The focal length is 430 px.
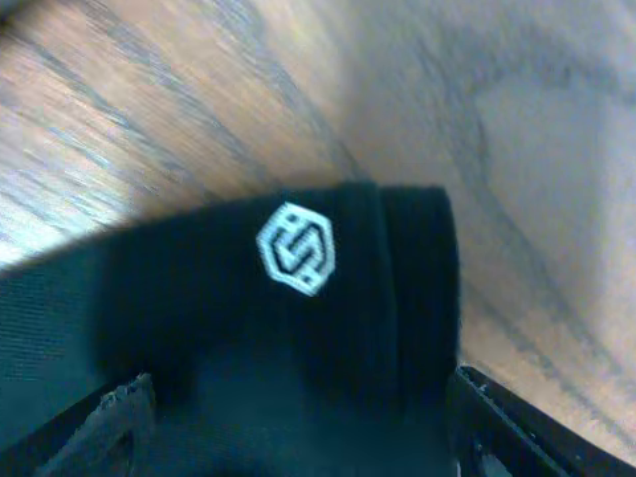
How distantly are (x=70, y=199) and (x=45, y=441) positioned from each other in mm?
52

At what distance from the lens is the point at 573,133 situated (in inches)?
4.61

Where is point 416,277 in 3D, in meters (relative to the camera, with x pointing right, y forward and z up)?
(0.024, 0.105, -0.009)

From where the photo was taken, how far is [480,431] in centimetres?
8.3

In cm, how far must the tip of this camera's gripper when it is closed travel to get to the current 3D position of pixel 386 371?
2.3

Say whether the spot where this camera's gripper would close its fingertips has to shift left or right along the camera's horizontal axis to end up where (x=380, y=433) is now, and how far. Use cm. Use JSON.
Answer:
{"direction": "right", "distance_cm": 2.0}

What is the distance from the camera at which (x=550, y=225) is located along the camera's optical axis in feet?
0.389

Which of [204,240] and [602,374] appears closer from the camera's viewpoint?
[204,240]

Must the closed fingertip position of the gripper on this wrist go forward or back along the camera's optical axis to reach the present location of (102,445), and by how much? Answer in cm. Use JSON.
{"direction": "back", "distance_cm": 2.2}

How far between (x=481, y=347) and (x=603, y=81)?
7.9 cm

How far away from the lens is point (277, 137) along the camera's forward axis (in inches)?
3.96

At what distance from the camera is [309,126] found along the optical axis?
10.2 cm

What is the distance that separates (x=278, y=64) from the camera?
99 mm

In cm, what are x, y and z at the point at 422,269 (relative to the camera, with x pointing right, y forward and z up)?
(2.5, 10.5, -0.8)

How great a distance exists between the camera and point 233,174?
99mm

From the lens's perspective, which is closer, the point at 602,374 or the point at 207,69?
the point at 207,69

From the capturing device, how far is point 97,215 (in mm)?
94

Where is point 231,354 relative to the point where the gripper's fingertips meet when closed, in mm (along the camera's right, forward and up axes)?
(-15, 3, 7)

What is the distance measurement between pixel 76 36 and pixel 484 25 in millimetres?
96

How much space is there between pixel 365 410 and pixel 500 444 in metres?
0.036

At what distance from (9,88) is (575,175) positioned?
139 mm

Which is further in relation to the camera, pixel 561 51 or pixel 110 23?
pixel 561 51

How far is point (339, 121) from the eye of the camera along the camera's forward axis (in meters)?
0.103

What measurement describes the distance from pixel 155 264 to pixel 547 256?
102 mm

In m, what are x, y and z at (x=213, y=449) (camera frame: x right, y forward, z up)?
(-0.025, 0.101, -0.050)
